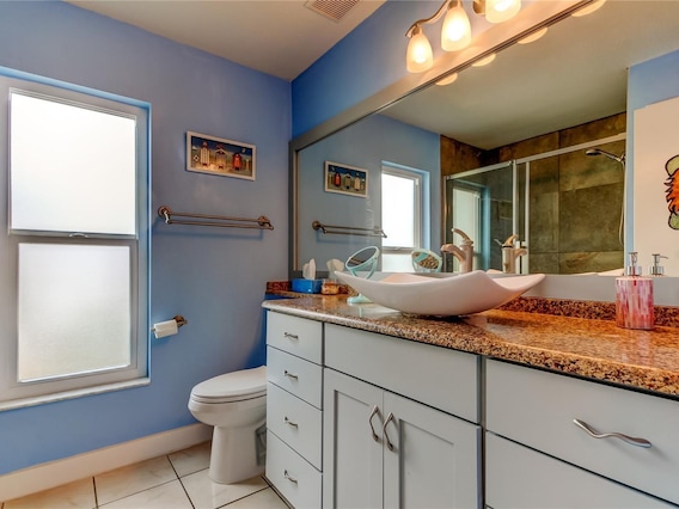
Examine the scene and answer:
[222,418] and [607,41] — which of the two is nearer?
[607,41]

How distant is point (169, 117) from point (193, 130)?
0.46 ft

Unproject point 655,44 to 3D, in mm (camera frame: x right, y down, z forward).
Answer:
(876, -582, 969)

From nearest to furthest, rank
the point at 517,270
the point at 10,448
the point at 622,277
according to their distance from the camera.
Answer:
1. the point at 622,277
2. the point at 517,270
3. the point at 10,448

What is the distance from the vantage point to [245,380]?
71.8 inches

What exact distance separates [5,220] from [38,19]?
984mm

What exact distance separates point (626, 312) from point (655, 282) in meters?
0.15

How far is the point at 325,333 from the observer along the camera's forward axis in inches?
48.9

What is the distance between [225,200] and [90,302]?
36.5 inches

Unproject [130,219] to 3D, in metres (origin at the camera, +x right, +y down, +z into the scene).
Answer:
(-1.20, -0.20, 1.97)

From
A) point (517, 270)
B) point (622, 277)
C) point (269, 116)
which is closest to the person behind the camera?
point (622, 277)

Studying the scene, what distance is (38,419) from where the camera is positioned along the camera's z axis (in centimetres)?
165

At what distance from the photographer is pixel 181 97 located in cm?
205

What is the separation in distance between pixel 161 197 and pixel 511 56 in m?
1.83

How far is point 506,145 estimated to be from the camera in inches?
51.5

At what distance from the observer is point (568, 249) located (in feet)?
3.73

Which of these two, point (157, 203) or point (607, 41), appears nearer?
point (607, 41)

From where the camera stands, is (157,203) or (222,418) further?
(157,203)

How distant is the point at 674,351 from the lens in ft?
2.20

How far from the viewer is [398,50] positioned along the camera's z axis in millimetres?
1703

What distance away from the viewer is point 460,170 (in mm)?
1458

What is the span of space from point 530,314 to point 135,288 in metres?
1.98

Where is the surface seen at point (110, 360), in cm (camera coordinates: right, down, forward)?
(-126, 58, 189)
